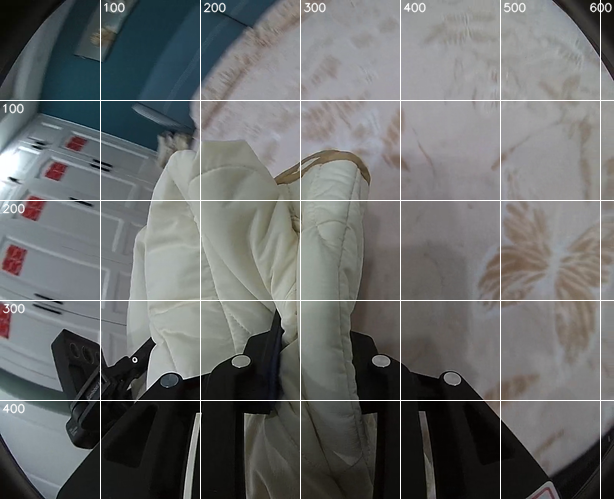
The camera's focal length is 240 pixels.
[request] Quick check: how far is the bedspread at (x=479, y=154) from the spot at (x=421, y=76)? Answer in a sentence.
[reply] The distance is about 5.5 inches.
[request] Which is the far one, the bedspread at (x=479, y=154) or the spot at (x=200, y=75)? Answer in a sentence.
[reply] The farther one is the spot at (x=200, y=75).
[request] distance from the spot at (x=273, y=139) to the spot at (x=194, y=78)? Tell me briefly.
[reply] About 56.8 inches apart.
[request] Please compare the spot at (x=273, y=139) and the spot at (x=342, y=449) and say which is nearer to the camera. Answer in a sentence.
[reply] It's the spot at (x=342, y=449).
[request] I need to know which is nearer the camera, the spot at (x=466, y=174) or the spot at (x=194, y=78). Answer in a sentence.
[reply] The closer one is the spot at (x=466, y=174).
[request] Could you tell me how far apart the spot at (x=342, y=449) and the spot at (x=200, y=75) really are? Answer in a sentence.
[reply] My estimate is 72.8 inches.
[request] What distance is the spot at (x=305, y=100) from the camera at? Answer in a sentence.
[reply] That's 14.5 inches.
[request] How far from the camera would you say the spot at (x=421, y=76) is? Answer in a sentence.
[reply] It's 7.6 inches away.
